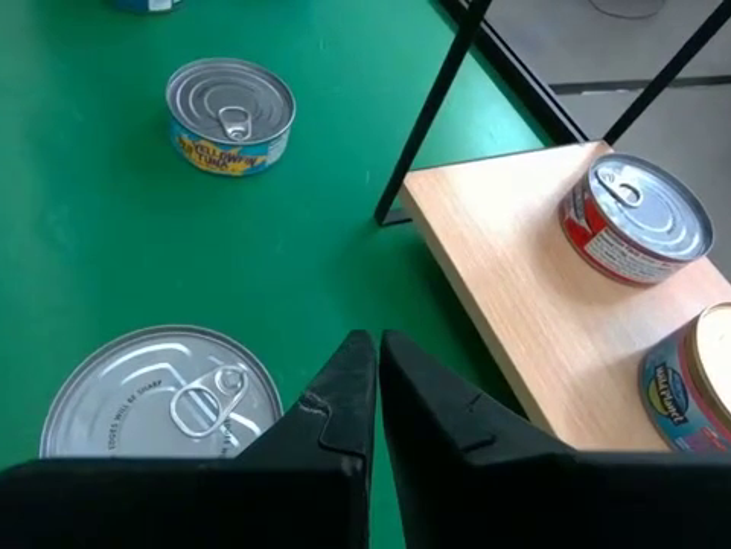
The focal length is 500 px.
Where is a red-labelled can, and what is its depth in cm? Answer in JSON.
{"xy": [637, 226], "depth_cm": 29.3}
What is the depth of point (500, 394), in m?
0.298
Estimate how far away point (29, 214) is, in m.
0.287
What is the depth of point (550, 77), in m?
2.171
